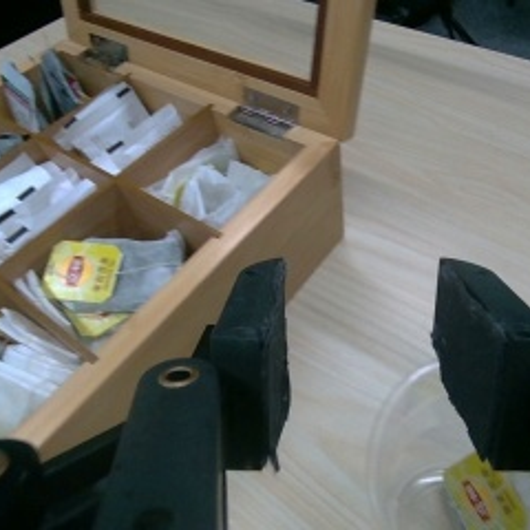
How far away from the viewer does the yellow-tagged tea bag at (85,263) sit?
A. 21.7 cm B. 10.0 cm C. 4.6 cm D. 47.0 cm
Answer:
A.
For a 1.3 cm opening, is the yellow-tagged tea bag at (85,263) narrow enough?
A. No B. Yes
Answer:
A.
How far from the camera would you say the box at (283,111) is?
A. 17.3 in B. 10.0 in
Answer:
B.
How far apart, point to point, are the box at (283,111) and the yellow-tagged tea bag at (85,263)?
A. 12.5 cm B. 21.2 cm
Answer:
A.
